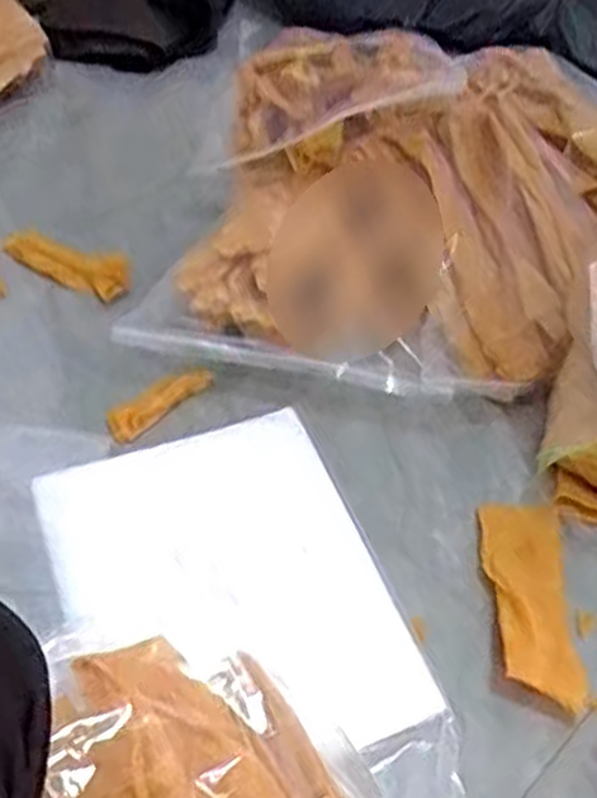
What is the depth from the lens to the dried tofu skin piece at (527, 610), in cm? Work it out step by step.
Edges: (528, 505), (567, 713)
Real size across the view ≈ 18.9 cm
Apparent size = sqrt((567 - 528)^2 + (713 - 505)^2) = 212 px
Focal length ≈ 880 px
Distance = focal length * real size / apparent size = 880 * 18.9 / 212 = 78.5 cm
